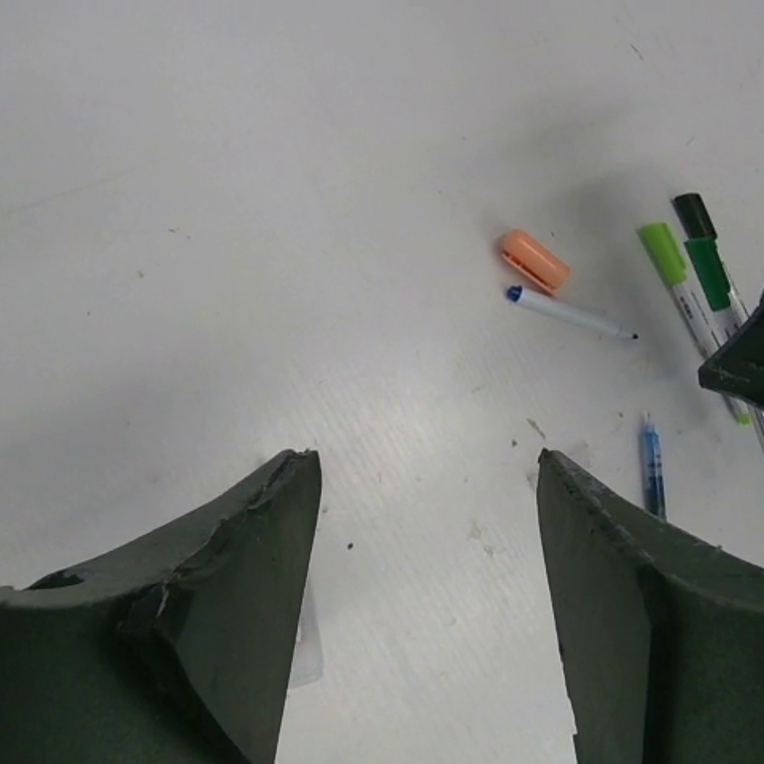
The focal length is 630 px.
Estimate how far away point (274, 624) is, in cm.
11.1
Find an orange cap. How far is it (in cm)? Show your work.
Location: (522, 250)
Endpoints: (504, 236), (562, 284)
Span in pixels = √((562 − 504)² + (284 − 236)²) = 75 px
True span ≈ 4.2 cm
Depth = focal length × true span ÷ span in pixels = 630 × 4.2 ÷ 75 = 35.3 cm
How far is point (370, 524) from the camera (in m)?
0.318
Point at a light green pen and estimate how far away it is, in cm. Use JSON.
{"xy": [656, 237], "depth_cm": 38.7}
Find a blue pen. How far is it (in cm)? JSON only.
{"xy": [650, 438], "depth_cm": 37.1}
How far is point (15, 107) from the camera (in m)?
0.291
